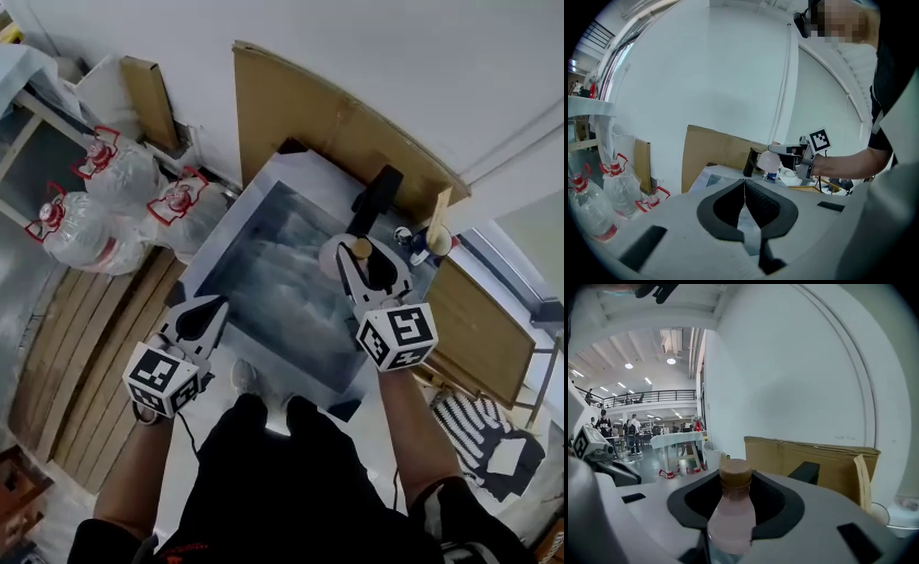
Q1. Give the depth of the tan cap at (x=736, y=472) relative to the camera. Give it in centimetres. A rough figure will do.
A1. 9 centimeters.

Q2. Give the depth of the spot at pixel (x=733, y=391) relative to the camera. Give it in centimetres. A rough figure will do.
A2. 78 centimeters.

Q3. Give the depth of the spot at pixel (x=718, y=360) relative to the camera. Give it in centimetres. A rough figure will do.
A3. 118 centimeters.

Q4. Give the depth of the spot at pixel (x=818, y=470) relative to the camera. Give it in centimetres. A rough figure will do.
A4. 17 centimeters.

